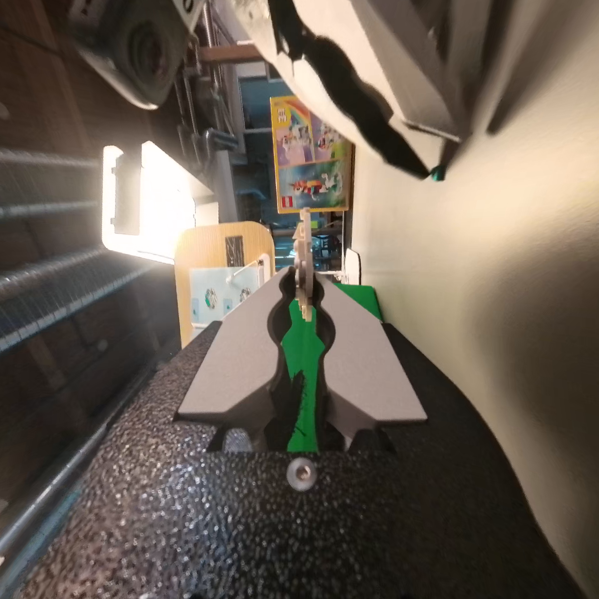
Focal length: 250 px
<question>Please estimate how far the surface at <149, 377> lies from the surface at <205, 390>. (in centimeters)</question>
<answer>about 345.7 centimeters</answer>
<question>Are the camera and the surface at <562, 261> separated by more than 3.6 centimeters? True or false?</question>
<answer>true</answer>
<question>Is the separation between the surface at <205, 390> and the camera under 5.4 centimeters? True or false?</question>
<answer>false</answer>
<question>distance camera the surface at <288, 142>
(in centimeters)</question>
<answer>about 45.7 centimeters</answer>
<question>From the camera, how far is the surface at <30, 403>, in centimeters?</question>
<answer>about 214.6 centimeters</answer>
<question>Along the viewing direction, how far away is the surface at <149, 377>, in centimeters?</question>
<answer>about 293.3 centimeters</answer>
